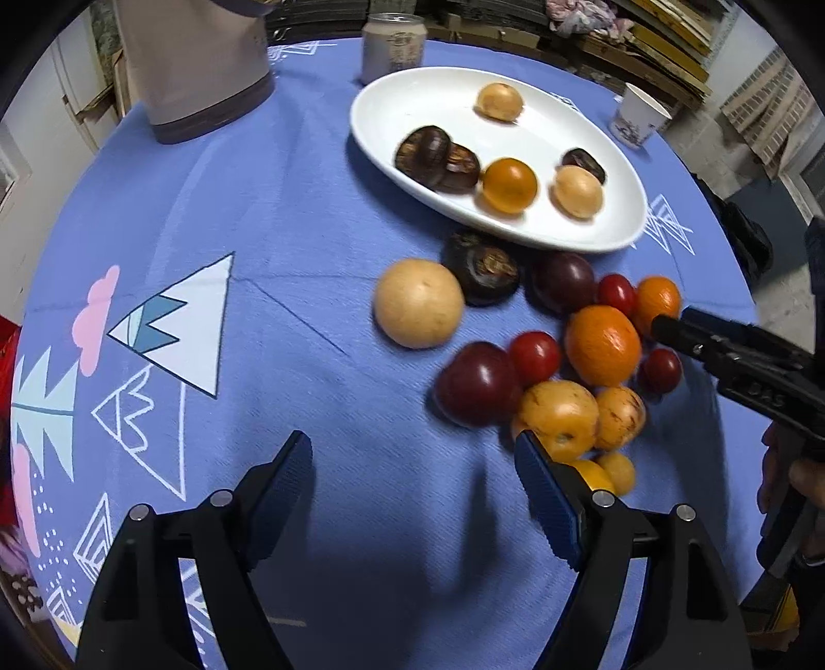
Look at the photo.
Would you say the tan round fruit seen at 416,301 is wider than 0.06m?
nope
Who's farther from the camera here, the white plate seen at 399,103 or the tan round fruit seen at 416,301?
the white plate
